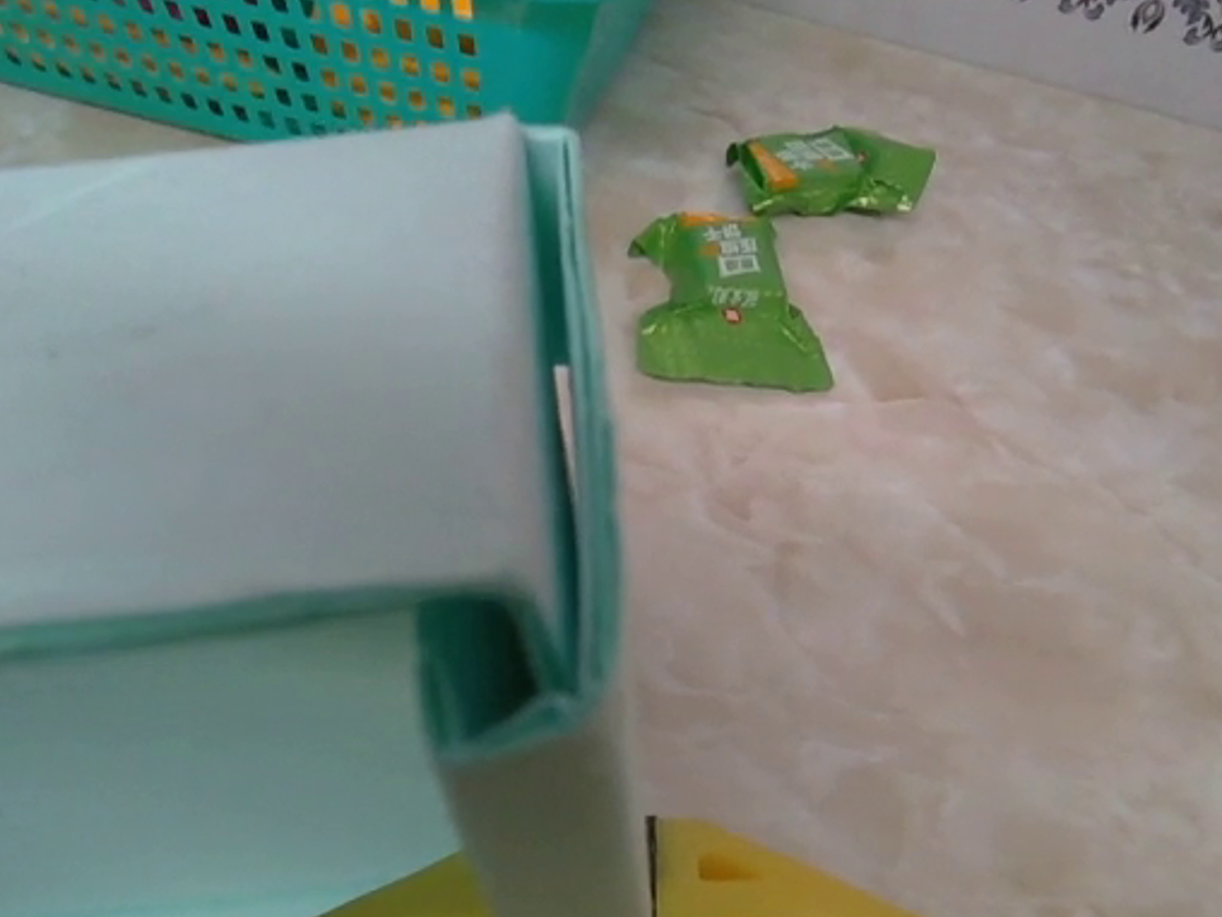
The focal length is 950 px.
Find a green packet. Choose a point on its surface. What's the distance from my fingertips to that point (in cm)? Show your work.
Where the fingertips would meet: at (620, 873), depth ≈ 9.3 cm
Green packet: at (835, 169), depth ≈ 37.3 cm
Ahead = object depth - fingertip depth = 37.3 - 9.3 = 28.0 cm
Right of the fingertips ≈ 8.7 cm
Down from the fingertips ≈ -17.2 cm
Distance = sqrt(ahead^2 + right^2 + down^2) = sqrt(28.0^2 + 8.7^2 + (-17.2)^2) = 34.0 cm
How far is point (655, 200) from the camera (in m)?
0.38
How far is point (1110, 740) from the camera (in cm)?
25.5
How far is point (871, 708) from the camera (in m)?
0.25
